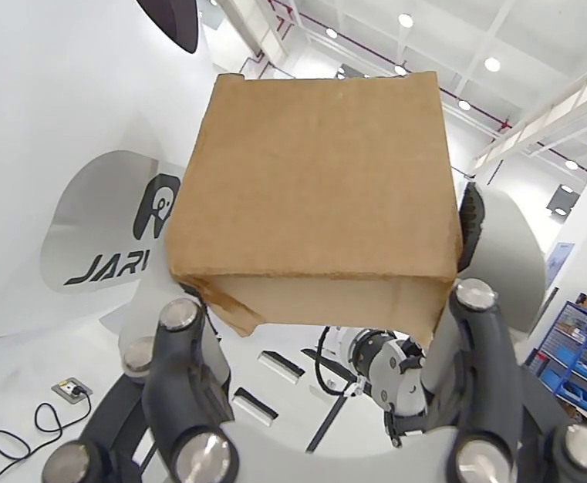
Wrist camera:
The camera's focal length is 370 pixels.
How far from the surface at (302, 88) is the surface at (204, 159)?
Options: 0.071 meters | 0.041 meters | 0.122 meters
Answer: 0.041 meters
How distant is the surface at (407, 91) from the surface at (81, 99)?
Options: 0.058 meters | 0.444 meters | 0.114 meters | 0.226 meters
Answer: 0.114 meters
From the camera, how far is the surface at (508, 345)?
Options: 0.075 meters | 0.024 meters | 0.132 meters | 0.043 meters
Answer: 0.075 meters
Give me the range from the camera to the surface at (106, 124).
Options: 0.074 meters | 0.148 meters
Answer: 0.148 meters
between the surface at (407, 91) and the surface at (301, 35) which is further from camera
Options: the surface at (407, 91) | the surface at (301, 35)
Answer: the surface at (301, 35)
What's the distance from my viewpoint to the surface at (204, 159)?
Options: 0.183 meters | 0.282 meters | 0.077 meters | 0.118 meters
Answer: 0.118 meters
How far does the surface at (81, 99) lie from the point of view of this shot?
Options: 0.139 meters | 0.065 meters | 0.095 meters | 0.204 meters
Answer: 0.139 meters
